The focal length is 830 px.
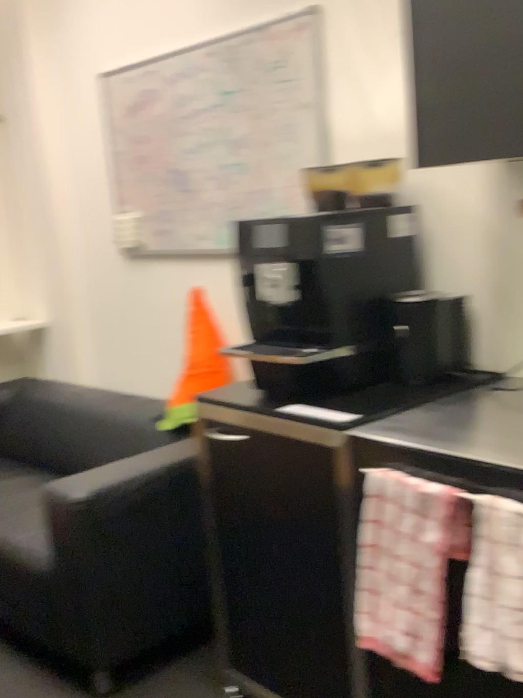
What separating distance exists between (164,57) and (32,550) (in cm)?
173

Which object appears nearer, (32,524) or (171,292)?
(32,524)

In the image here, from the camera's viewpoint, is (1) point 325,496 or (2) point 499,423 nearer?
(2) point 499,423

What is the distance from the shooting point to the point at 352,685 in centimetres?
179

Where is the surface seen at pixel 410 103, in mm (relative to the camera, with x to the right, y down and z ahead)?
(310, -509, 1722)

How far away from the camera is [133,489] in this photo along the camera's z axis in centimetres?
226

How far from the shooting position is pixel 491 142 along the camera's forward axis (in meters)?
1.64

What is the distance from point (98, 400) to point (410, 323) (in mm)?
1675

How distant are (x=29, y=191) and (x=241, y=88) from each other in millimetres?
1294

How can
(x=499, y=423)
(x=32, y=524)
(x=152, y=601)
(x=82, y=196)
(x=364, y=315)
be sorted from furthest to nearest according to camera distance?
(x=82, y=196) > (x=32, y=524) > (x=152, y=601) > (x=364, y=315) > (x=499, y=423)

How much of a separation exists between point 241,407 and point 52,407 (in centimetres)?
160

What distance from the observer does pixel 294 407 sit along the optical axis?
1928mm

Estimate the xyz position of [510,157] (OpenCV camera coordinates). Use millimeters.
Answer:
(505, -388, 1674)

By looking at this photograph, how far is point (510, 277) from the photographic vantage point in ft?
6.93

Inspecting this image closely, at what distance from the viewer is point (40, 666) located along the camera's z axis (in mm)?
2620

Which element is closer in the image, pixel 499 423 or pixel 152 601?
pixel 499 423

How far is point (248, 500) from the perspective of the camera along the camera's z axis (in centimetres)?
198

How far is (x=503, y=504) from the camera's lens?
4.70 ft

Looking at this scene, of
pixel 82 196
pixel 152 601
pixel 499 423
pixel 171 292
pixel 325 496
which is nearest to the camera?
pixel 499 423

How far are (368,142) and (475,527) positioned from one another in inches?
48.2

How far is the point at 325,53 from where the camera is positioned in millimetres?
2477

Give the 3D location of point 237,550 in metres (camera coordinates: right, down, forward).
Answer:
(-0.06, 0.51, 2.08)

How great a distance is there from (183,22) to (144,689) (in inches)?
88.4
